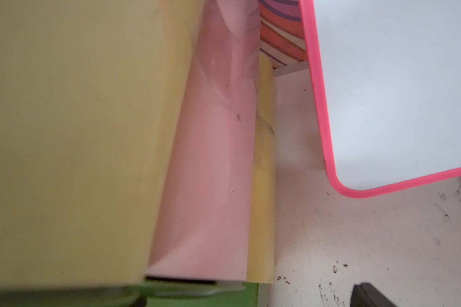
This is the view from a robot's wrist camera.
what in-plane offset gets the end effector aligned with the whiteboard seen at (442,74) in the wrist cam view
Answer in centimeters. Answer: Right: 9.5 cm, then up: 8.0 cm.
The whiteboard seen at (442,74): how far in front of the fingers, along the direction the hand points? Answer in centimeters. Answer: 5.7 cm.
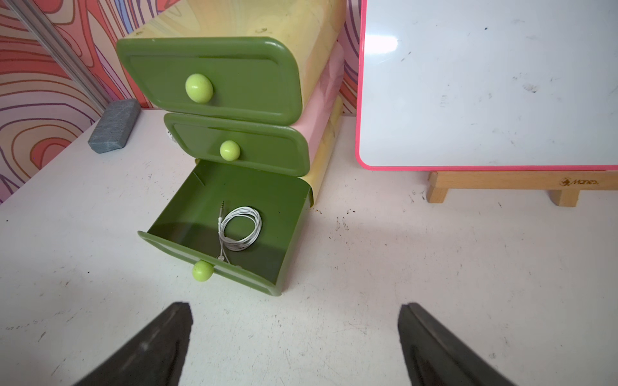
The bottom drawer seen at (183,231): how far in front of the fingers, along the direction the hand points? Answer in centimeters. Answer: 21.5 cm.
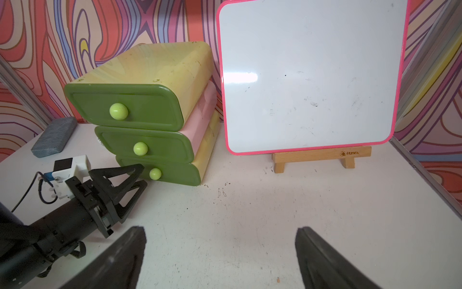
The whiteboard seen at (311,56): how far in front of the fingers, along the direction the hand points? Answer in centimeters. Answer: 28.9 cm.
